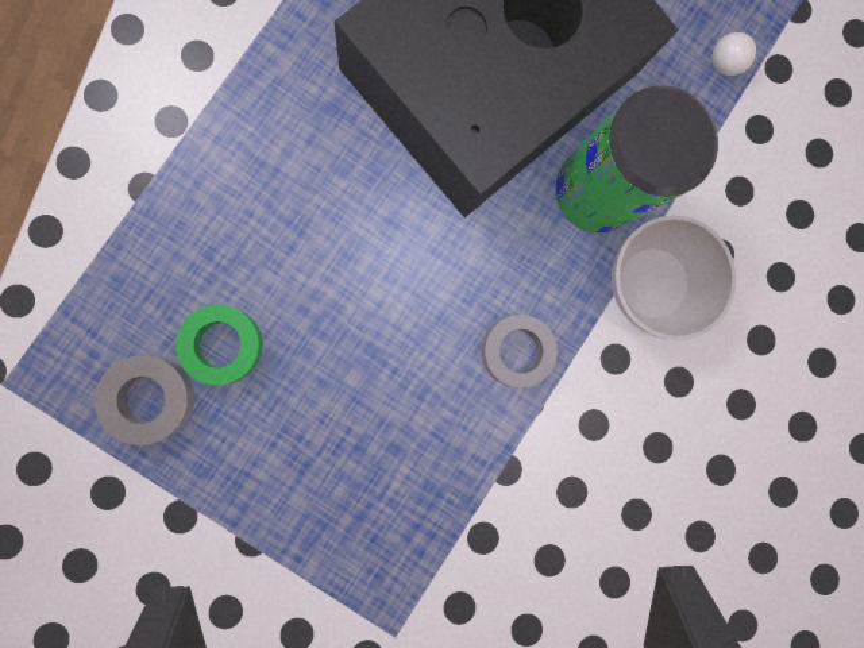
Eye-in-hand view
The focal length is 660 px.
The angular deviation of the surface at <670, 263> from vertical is 89°.
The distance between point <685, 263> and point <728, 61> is 0.15 meters.
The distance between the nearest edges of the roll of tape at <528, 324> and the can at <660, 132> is 0.08 meters.
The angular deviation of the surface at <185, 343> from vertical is 90°.
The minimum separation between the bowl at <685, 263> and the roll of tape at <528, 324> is 0.05 meters.
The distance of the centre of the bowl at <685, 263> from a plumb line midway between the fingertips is 0.23 meters.
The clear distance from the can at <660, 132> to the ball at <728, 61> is 0.10 meters.
